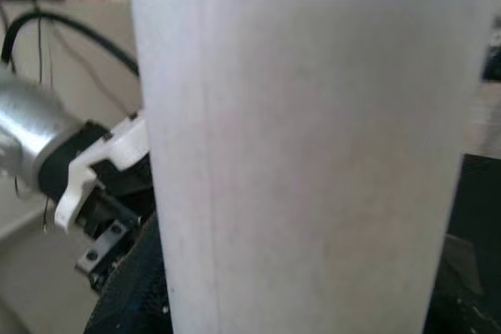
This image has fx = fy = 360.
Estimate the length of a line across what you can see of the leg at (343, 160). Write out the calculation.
True span ~ 4.6 cm
Opposite edges: (151, 160), (461, 160)
Apparent span = 461 - 151 = 310 px
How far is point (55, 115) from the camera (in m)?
0.23
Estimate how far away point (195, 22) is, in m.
0.04
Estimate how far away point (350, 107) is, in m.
0.04
